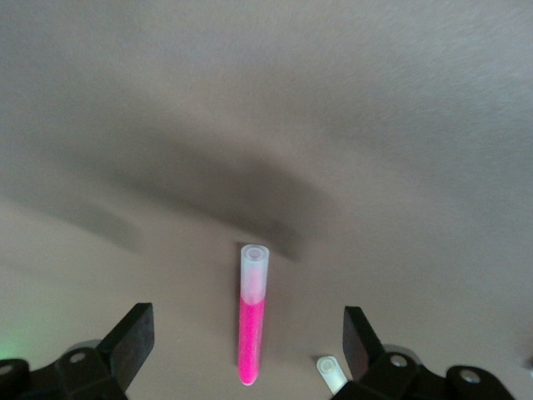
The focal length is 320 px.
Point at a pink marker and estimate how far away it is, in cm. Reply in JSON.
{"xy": [254, 256], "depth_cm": 18.1}
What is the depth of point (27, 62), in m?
0.136
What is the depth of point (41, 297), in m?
0.225
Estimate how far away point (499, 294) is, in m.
0.188
